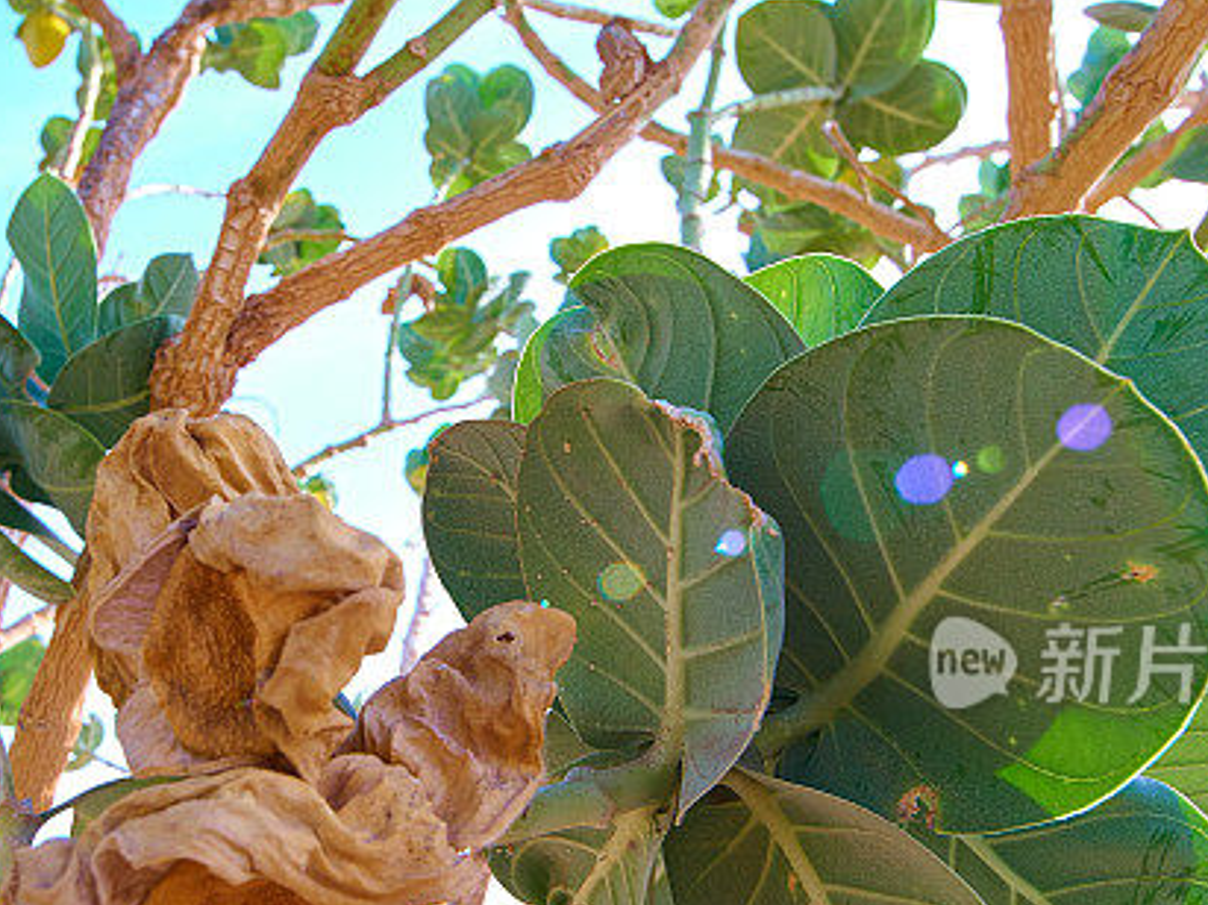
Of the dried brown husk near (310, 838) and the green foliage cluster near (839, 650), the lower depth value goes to the dried brown husk.
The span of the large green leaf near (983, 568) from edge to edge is 101 mm.
